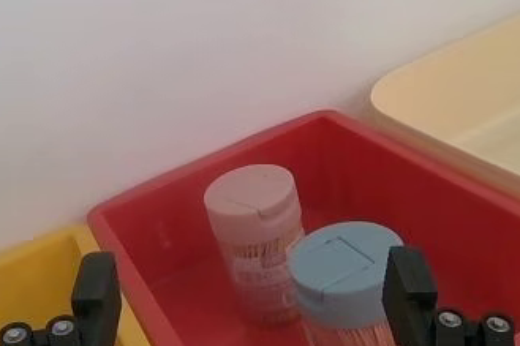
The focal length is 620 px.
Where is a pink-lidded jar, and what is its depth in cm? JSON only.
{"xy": [255, 210], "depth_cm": 33.2}
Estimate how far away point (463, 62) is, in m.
0.482
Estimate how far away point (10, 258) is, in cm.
37.6
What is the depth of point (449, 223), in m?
0.348
